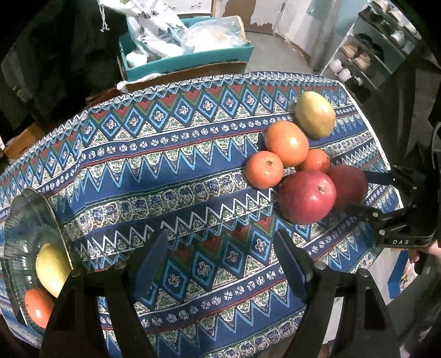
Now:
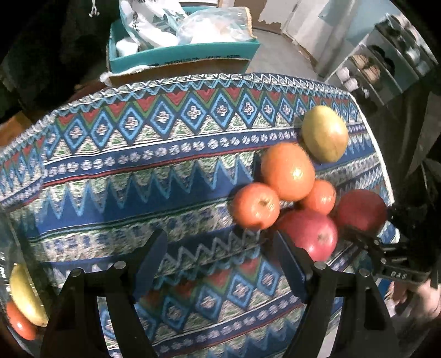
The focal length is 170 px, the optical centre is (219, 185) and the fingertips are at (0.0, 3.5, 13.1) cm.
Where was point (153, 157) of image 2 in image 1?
[179, 139]
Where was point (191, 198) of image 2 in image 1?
[213, 168]
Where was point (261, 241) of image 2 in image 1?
[273, 201]
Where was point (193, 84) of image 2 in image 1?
[204, 84]
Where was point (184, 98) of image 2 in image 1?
[199, 95]
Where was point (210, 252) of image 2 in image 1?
[231, 210]
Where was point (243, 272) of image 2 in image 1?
[260, 228]
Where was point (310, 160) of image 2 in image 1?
[306, 136]
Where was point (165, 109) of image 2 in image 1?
[185, 104]
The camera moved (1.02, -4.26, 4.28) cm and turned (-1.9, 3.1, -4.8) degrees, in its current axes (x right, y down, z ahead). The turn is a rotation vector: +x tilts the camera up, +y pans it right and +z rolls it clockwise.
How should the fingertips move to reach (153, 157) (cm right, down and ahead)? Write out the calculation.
Match in image 1: (179, 139)
Lens distortion: small
Without the rotation = (179, 139) rotated by (1.9, -3.1, 4.8) degrees = (173, 129)
Parallax in y = 129 - 157 = -28 px
Pixels from centre = 129 - 185 = -56 px
Depth = (focal length * move down - pixels from centre * move ahead) / parallax = (170 * (-4.26) - (-56) * 4.28) / (-28) = (-724.2 - (-239.68)) / (-28) = -484.52 / (-28) = 17.3 cm
Right of the camera ~ -7.2 cm
Down from the camera ~ -3.1 cm
From the fingertips = (right, down, depth) - fingertips = (-7.2, -3.1, 17.3) - (0.0, 3.5, 13.1) = (-7.2, -6.6, 4.2) cm
If I closed now, would that point be between the fingertips? no
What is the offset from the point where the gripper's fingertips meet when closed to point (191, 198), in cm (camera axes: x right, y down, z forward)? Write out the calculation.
Match in image 1: (213, 168)
Lens distortion: small
Without the rotation = (213, 168) rotated by (1.9, -3.1, 4.8) degrees = (205, 161)
Parallax in y = 161 - 198 = -37 px
Pixels from centre = 161 - 185 = -24 px
Depth = (focal length * move down - pixels from centre * move ahead) / parallax = (170 * (-4.26) - (-24) * 4.28) / (-37) = (-724.2 - (-102.72)) / (-37) = -621.48 / (-37) = 16.8 cm
Right of the camera = (x - centre x) * depth / focal length = (191 - 219) * 16.8 / 170 = -2.8 cm
Down from the camera = (y - centre y) * depth / focal length = (198 - 185) * 16.8 / 170 = 1.3 cm
From the fingertips = (right, down, depth) - fingertips = (-2.8, 1.3, 16.8) - (0.0, 3.5, 13.1) = (-2.8, -2.2, 3.7) cm
If I closed now, would that point be between the fingertips? no
